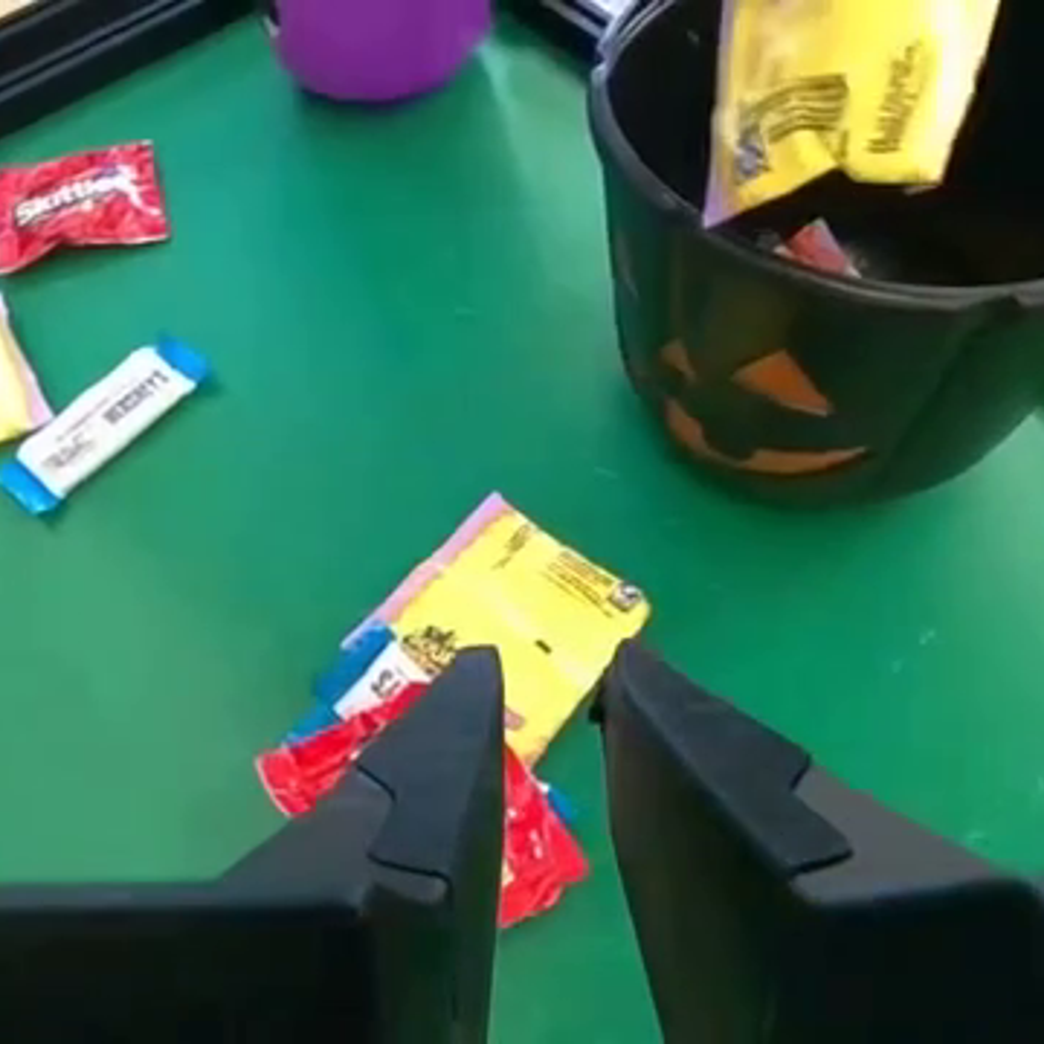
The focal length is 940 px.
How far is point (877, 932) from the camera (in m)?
0.048
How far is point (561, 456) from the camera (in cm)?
37.1
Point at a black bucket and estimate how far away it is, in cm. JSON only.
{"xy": [839, 387], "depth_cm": 26.2}
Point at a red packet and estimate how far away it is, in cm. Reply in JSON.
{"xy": [79, 201], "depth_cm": 45.4}
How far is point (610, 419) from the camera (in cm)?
37.9
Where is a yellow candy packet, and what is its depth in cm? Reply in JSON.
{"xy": [845, 71], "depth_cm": 21.1}
